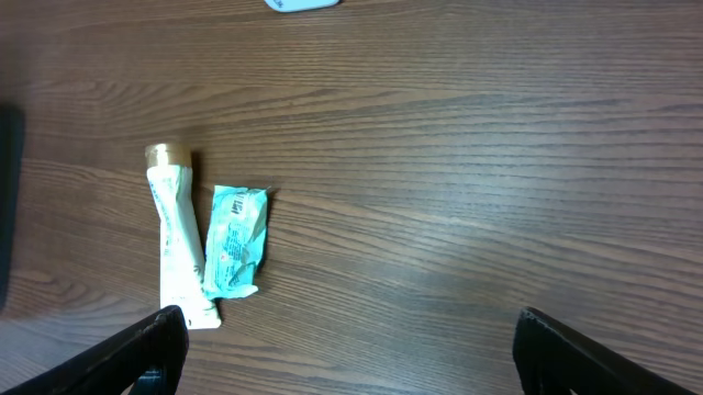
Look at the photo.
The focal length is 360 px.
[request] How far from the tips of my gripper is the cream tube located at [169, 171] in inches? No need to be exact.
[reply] 14
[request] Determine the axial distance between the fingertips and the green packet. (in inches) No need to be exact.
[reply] 10
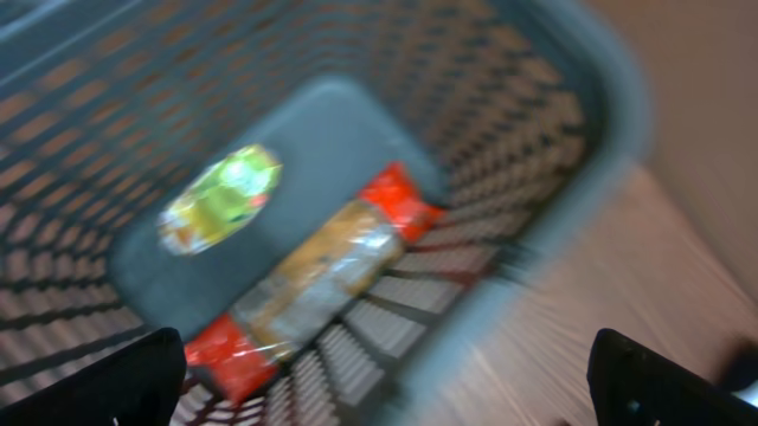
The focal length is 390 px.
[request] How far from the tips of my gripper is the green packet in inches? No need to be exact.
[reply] 14
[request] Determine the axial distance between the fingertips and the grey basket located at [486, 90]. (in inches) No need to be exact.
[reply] 11
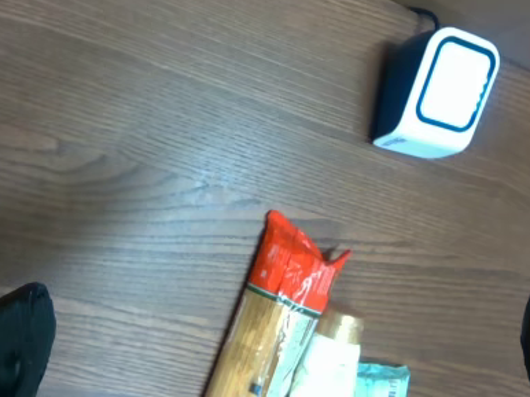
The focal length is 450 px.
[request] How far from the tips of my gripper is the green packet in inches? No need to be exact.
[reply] 17
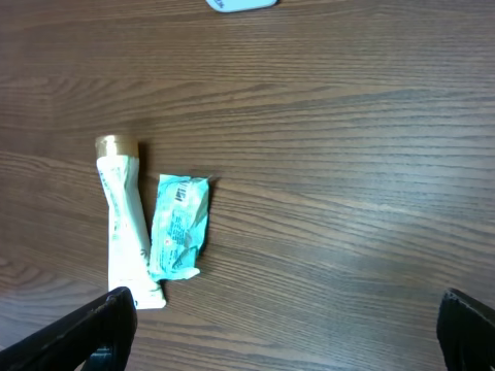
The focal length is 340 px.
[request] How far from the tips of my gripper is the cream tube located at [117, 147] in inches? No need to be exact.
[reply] 15
